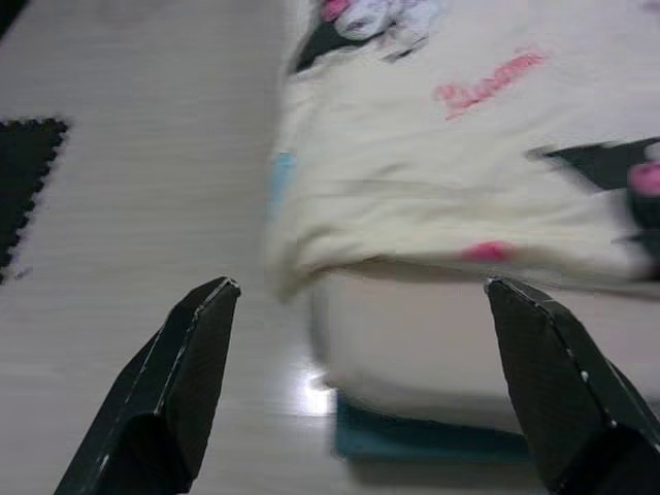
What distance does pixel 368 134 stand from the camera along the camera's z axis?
484 mm

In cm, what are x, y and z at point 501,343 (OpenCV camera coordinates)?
(4.4, 2.5, 10.8)

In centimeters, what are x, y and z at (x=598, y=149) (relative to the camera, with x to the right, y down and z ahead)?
(27.4, -10.2, 43.2)

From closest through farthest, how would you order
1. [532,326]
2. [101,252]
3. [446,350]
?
[532,326] < [446,350] < [101,252]

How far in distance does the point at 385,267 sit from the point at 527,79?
282mm

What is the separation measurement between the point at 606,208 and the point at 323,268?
0.285 m

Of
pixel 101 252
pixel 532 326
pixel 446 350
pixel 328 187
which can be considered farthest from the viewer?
pixel 101 252

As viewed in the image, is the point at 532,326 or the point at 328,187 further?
the point at 328,187

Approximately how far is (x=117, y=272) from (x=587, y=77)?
910 mm

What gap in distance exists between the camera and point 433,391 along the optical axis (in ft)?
1.294

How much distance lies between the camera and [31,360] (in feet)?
2.762

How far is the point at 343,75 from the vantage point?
0.535 meters

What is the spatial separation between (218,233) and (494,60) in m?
0.653

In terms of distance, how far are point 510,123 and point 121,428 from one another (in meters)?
0.487

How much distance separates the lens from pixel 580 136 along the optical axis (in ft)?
1.452

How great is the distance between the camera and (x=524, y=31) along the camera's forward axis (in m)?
0.522

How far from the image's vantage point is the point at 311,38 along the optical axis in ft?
1.919

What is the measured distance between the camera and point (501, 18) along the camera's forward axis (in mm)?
534

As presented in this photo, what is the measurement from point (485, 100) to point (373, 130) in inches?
5.18

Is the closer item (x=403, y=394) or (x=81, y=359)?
(x=403, y=394)

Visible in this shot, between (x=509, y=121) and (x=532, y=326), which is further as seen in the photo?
(x=509, y=121)

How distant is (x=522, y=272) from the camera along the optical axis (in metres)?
0.407

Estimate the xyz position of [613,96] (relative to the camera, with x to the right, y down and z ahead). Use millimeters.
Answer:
(312, -169, 466)
